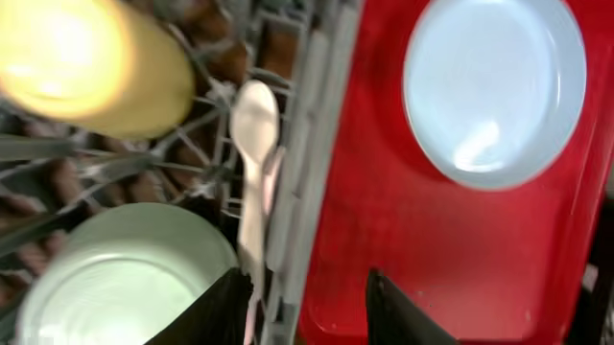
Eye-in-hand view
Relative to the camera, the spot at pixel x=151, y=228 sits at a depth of 16.5 centimetres.
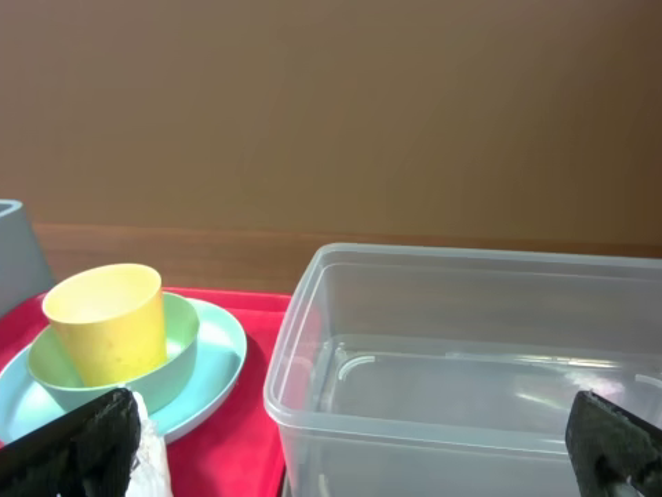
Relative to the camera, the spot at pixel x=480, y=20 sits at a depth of 50.1 centimetres.
